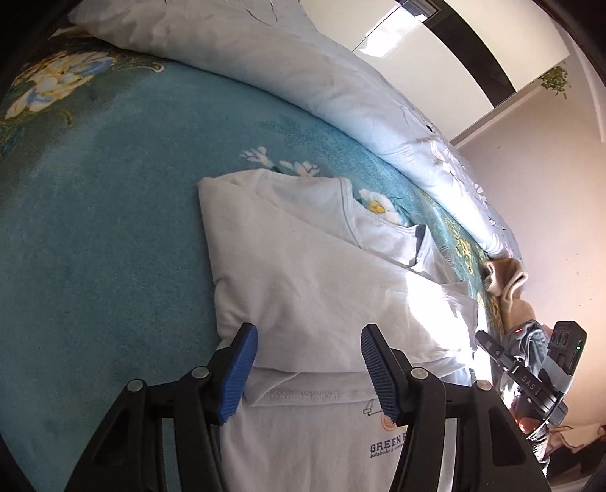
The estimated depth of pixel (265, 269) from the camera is 13.8 centimeters.
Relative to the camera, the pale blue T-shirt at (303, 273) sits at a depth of 15.9 centimeters.
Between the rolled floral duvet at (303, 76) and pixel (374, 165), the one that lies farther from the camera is pixel (374, 165).
